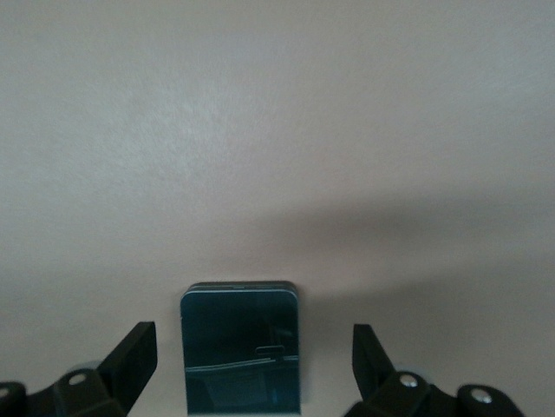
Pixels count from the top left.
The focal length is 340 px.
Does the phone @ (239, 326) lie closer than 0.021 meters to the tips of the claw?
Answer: No
